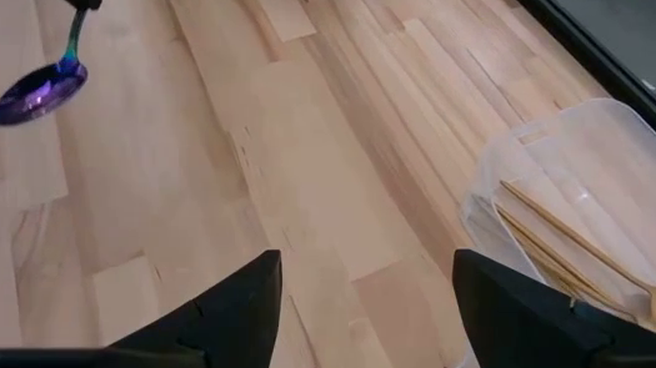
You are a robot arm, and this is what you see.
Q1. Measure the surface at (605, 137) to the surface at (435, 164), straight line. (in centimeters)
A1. approx 18.0 cm

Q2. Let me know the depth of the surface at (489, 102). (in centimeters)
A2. I'd estimate 41.2 cm.

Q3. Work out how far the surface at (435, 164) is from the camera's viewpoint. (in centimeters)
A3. Estimated at 37.2 cm.

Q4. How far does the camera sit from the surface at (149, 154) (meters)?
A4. 0.364 m or so.

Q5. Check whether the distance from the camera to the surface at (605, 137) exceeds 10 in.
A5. Yes

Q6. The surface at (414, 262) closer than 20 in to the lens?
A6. Yes

